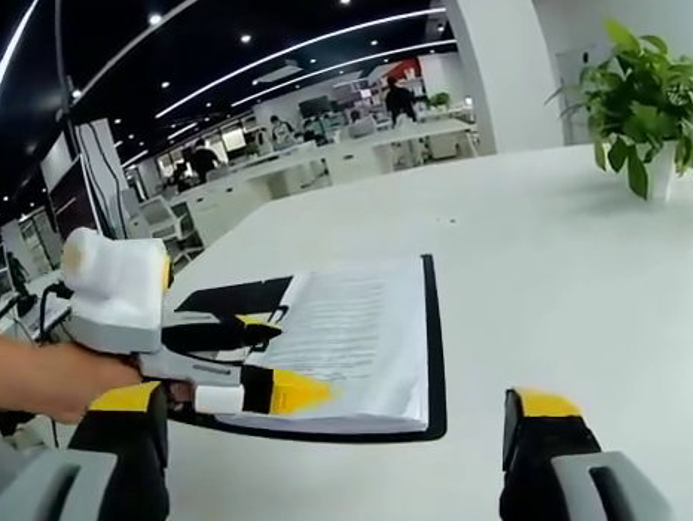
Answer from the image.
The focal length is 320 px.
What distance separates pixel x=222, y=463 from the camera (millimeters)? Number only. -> 232
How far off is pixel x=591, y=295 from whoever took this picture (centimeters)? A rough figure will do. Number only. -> 29
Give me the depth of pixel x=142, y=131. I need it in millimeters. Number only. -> 4666
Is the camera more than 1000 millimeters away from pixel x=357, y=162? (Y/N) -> Y.
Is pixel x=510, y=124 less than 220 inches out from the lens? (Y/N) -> Y.
